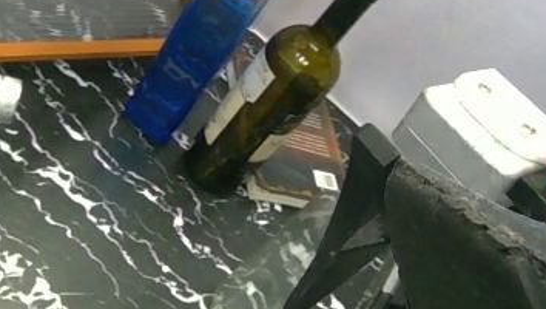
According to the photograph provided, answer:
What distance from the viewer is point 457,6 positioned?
83.1cm

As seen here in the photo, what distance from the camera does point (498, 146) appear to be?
0.222 meters

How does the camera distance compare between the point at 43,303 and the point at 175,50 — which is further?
the point at 175,50

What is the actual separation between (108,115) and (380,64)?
15.35 inches

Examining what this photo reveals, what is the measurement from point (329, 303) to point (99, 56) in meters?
0.366

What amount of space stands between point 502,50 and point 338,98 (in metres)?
0.234

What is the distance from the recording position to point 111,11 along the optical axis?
2.625 ft

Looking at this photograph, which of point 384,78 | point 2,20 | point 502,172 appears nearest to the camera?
point 502,172

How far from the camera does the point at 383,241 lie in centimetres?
34.4

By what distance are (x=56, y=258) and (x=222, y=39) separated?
0.249 meters

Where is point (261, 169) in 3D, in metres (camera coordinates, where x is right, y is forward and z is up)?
(-0.015, 0.764, -0.015)

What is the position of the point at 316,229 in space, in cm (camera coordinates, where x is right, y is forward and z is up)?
(4.7, 77.9, -8.3)

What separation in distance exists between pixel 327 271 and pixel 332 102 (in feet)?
1.991

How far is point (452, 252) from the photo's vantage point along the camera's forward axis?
11.6 centimetres

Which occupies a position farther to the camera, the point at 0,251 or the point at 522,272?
the point at 0,251

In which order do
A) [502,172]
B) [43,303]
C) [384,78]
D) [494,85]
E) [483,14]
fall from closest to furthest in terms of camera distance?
1. [502,172]
2. [494,85]
3. [43,303]
4. [483,14]
5. [384,78]

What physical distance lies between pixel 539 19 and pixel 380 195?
0.582 metres

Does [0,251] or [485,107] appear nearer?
[485,107]

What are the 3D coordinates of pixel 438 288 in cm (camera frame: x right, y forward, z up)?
(2.8, 12.3, -2.3)

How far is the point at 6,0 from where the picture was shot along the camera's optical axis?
0.720 meters

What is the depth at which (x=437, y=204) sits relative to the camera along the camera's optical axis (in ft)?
0.402

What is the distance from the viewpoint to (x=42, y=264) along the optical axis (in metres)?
0.577

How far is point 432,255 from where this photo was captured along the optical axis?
0.412 ft
